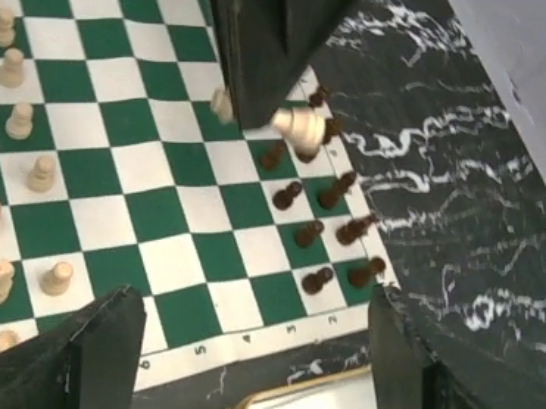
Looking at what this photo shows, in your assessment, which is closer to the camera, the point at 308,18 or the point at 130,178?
the point at 308,18

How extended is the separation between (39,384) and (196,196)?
0.378 m

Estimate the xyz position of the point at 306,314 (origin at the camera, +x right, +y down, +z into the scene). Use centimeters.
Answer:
(2.5, 7.9, 46.0)

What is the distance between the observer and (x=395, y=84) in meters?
0.628

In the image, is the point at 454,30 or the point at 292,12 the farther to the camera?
the point at 454,30

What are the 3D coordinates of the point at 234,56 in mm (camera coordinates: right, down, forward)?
(-14, -56, 246)

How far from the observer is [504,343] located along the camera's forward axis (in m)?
0.541

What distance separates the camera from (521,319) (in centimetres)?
56.4

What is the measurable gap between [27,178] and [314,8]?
244mm

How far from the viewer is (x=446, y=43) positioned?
2.301 ft

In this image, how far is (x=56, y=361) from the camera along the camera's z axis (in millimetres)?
94

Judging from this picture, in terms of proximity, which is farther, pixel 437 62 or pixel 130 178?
pixel 437 62

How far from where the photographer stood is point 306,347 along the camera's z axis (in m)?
0.449

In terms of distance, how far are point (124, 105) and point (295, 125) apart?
0.717 feet

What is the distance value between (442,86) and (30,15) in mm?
402

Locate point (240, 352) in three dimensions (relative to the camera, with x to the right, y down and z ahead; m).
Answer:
(-0.021, 0.098, 0.420)

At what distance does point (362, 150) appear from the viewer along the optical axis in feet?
1.856

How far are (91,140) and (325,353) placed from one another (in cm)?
22.2

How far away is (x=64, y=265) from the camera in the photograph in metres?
0.375

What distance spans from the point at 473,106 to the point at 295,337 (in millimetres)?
358

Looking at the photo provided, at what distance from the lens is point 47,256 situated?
1.294 ft

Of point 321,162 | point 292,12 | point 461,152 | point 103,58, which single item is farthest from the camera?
point 461,152

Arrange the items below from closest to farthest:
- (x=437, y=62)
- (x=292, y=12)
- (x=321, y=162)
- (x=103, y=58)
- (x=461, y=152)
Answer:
(x=292, y=12) < (x=103, y=58) < (x=321, y=162) < (x=461, y=152) < (x=437, y=62)
